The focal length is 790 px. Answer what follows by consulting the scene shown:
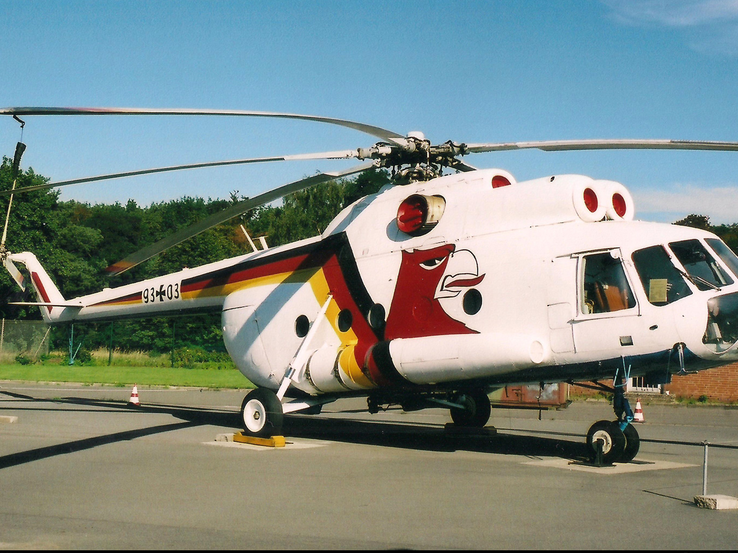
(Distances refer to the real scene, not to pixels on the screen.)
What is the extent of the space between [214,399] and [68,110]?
15858 mm

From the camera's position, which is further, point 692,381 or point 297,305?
point 692,381

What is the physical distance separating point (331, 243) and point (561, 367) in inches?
189

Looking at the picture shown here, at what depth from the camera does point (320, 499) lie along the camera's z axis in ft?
28.0

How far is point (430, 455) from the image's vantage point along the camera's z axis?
1235 centimetres

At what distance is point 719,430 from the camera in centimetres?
1757

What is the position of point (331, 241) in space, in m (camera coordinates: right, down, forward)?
(-0.67, -0.63, 13.98)

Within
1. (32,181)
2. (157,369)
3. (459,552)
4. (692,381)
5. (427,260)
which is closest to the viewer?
(459,552)

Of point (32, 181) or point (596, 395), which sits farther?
point (32, 181)

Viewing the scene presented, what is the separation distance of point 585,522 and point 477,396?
7.98 m

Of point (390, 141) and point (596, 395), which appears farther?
point (596, 395)

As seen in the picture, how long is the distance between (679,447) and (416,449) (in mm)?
4848

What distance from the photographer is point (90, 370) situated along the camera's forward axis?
36.9 metres

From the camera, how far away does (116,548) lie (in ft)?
20.4

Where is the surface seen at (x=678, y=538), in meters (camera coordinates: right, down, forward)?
(2.67, 2.26, 6.78)

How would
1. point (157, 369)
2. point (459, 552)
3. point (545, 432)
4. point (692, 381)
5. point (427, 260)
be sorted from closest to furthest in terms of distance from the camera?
point (459, 552) → point (427, 260) → point (545, 432) → point (692, 381) → point (157, 369)

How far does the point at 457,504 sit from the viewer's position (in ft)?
27.1

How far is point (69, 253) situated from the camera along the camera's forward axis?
6318 centimetres

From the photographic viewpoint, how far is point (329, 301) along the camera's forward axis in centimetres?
1372

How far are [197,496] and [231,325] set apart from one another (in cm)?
705

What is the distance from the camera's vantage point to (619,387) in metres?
11.1

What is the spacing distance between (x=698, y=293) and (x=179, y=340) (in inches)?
1691

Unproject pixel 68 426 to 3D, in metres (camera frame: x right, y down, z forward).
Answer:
(-5.90, 2.94, 15.51)
